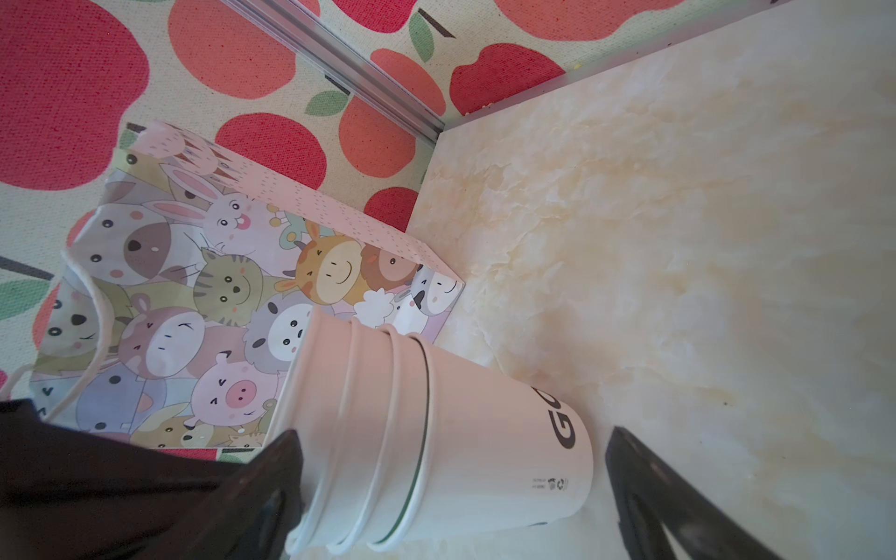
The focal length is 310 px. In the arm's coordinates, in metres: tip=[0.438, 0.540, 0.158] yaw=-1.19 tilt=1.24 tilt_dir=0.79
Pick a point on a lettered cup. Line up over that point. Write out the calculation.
Lettered cup: at (509, 446)
Spot straight below the gripper: (639, 461)
Gap right in the picture ≈ -0.024 m
Gap up in the picture ≈ 0.004 m
Picture right, in the arm's axes = (cos(yaw), sin(yaw)) = (cos(-1.19), sin(-1.19)) = (0.372, -0.928)
Picture up, in the arm's axes = (-sin(yaw), cos(yaw)) = (0.928, 0.372)
Move = gap right × picture right + gap up × picture up = -0.024 × (0.372, -0.928) + 0.004 × (0.928, 0.372) = (-0.005, 0.024) m
Target = tip + move = (0.438, 0.540) + (-0.005, 0.024) = (0.433, 0.564) m
Length of the move = √((-0.005)² + 0.024²) = 0.025 m
Lined up to begin with (within 0.02 m)? 0.025 ≥ 0.02, so no
